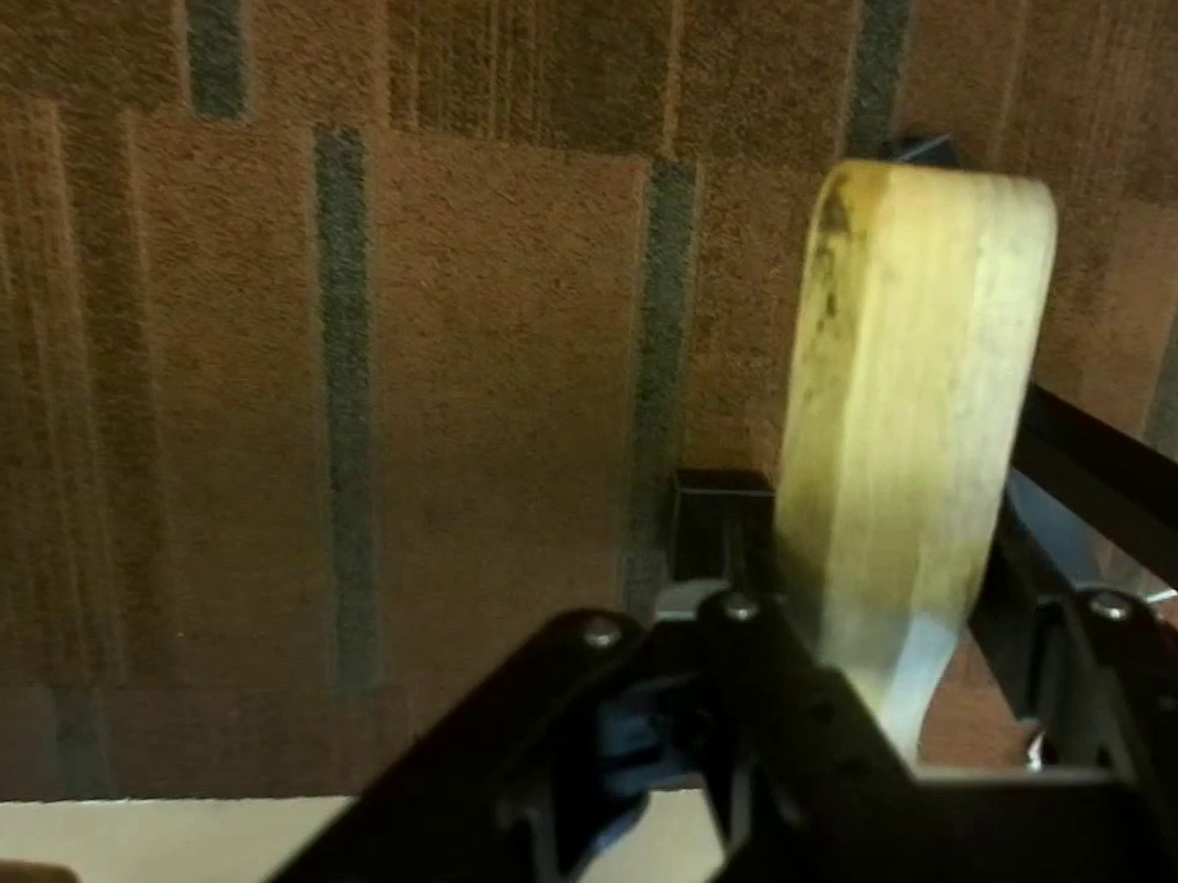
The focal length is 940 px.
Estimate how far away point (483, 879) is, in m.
0.083
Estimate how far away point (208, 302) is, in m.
0.921
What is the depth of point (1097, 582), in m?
1.069
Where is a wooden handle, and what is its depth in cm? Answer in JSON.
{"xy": [928, 237], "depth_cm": 12.8}
